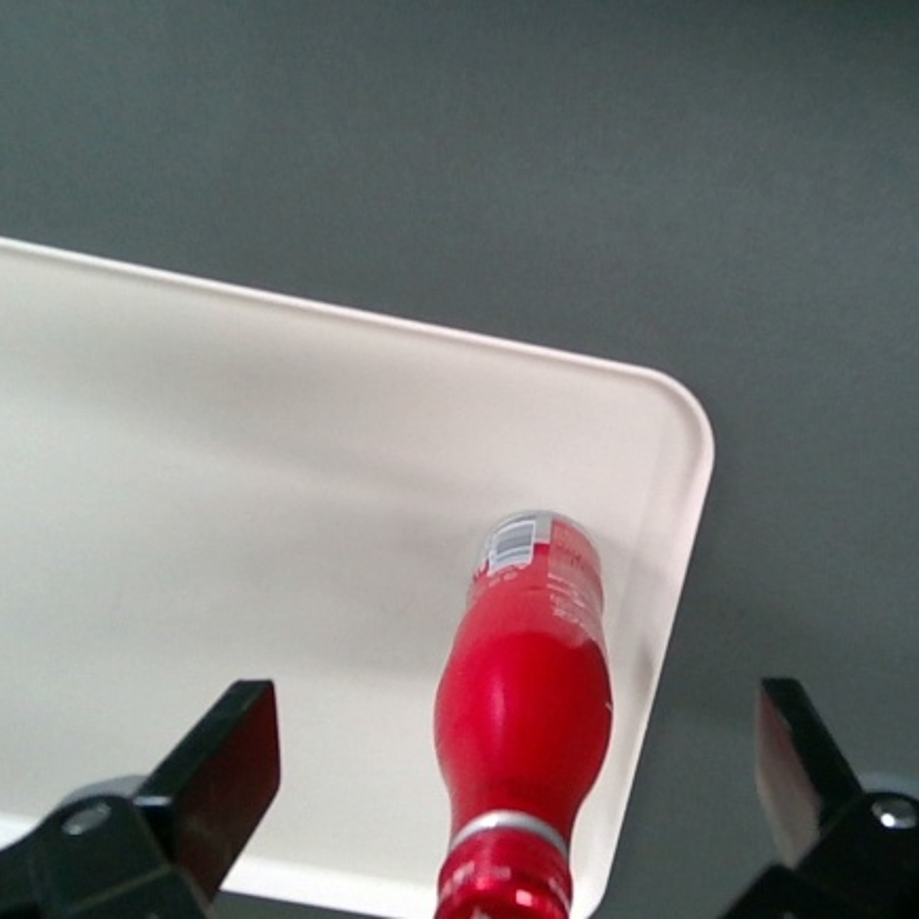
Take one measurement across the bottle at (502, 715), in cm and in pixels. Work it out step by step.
Real size ≈ 4.1 cm
Edge pixels: (435, 715), (610, 715)
Size in pixels = 610 - 435 = 175 px
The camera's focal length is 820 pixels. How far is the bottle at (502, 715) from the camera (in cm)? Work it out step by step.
Distance = focal length × real size / size in pixels = 820 × 4.1 / 175 = 19.2 cm
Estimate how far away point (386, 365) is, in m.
0.31
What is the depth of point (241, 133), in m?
0.29
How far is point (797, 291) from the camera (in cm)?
30.3
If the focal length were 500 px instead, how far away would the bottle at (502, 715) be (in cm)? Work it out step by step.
Distance = focal length × real size / size in pixels = 500 × 4.1 / 175 = 11.7 cm
